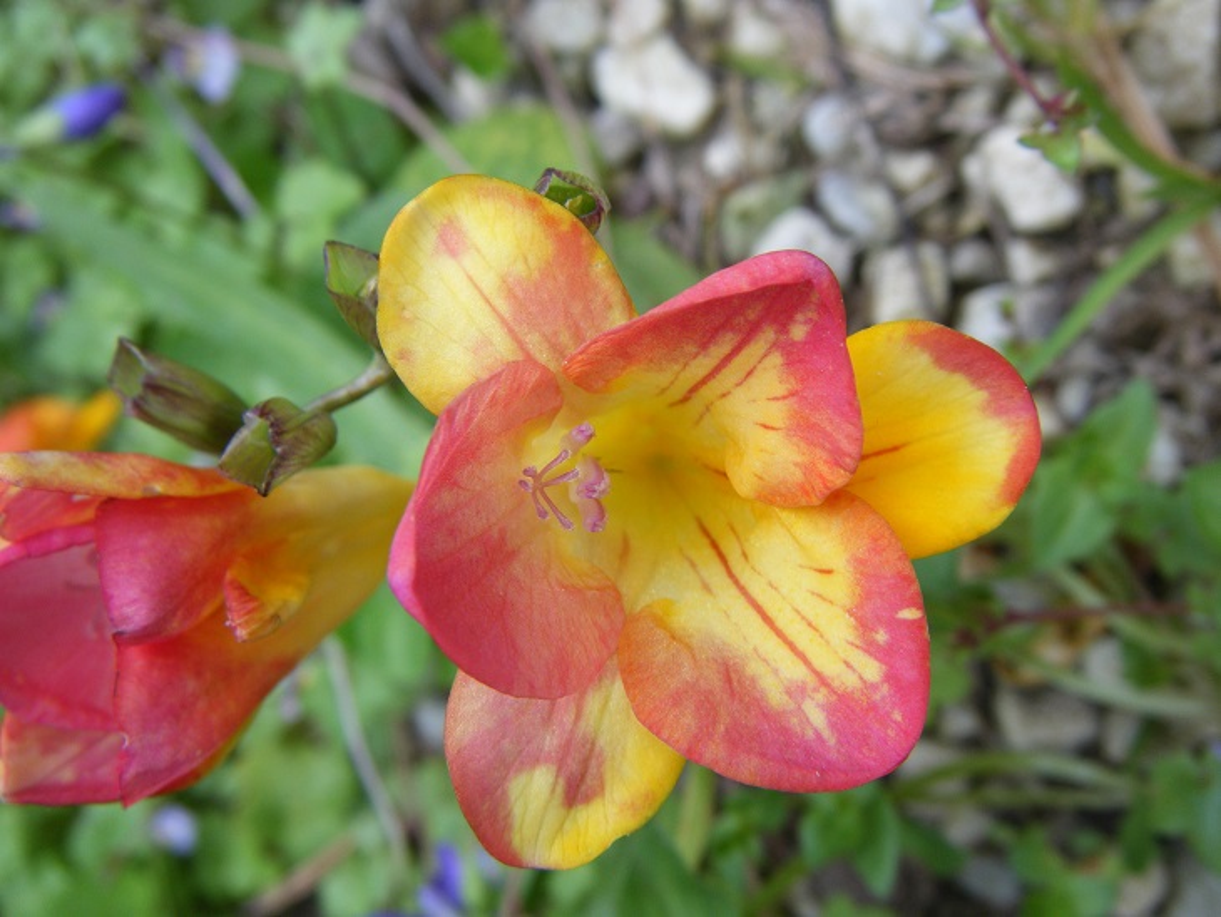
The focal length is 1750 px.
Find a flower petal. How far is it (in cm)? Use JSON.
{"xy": [500, 549], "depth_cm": 14.0}
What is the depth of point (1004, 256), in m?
0.225
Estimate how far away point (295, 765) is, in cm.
28.2
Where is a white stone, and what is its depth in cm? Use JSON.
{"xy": [654, 86], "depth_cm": 25.8}
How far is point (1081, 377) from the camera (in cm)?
21.8
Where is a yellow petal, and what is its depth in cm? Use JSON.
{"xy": [489, 286], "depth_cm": 14.1}
